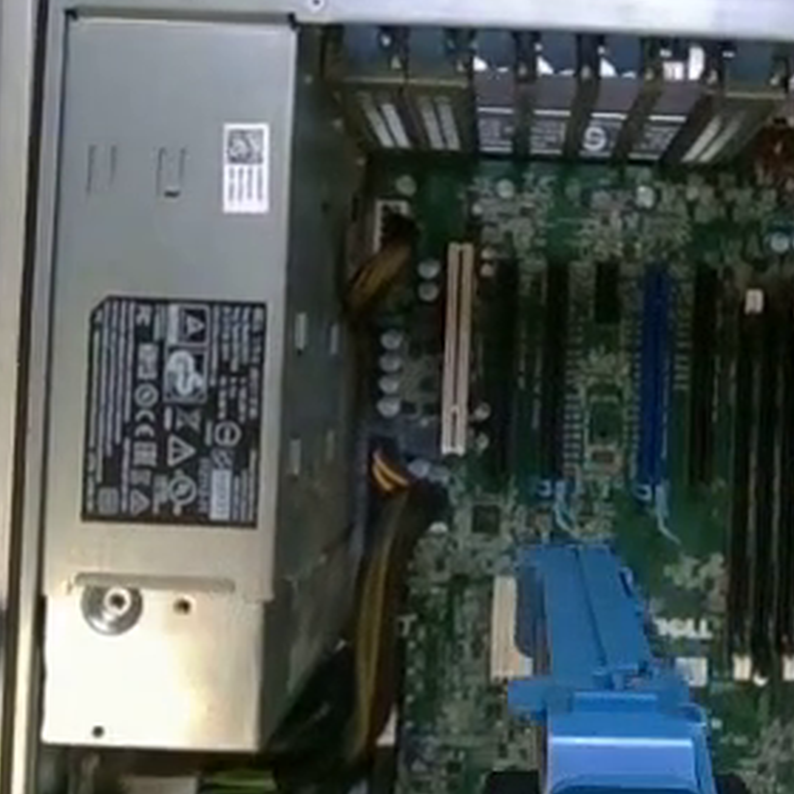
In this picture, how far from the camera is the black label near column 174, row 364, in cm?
31.9 centimeters
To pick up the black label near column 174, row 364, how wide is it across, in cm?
4.9 centimeters
